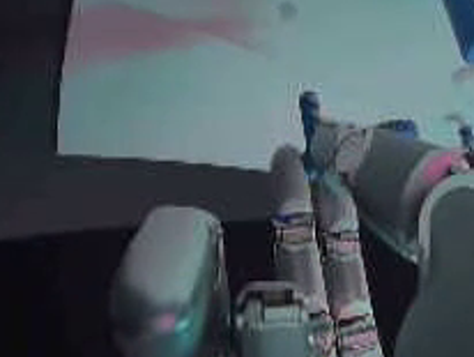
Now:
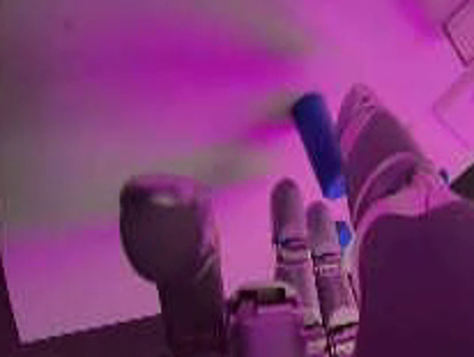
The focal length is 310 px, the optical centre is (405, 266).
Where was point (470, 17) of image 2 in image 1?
out of view
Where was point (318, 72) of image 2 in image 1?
out of view
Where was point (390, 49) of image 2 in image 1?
out of view
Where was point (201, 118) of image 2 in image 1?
out of view
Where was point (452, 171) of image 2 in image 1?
out of view
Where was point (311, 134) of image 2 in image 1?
out of view
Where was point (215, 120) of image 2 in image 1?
out of view
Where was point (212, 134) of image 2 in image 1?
out of view
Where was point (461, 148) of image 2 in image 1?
out of view
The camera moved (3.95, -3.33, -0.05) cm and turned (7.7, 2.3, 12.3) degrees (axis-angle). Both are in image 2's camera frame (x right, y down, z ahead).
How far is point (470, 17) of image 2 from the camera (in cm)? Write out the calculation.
Match in image 1: out of view, so can't triangulate
Depth: about 12.6 cm
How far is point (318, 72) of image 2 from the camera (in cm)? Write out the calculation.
Match in image 1: out of view, so can't triangulate
Depth: about 12.6 cm
